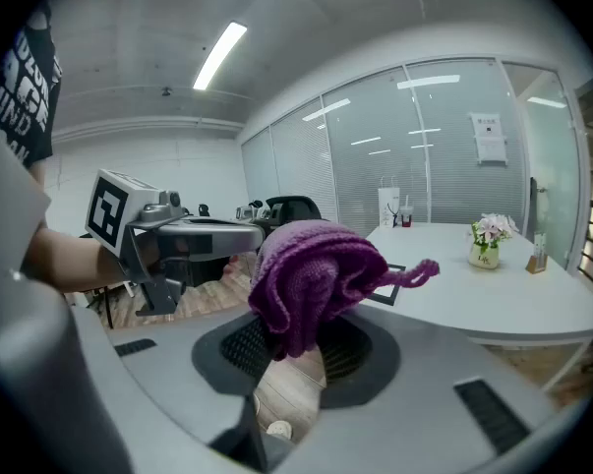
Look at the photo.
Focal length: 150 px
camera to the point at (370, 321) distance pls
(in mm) about 68 mm
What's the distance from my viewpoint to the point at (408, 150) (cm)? about 117.6 cm
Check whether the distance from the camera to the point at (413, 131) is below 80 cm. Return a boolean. false
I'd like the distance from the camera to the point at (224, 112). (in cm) about 247.7 cm
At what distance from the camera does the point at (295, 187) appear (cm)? about 231.6 cm
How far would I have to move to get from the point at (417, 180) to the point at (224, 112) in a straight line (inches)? about 149.5 in
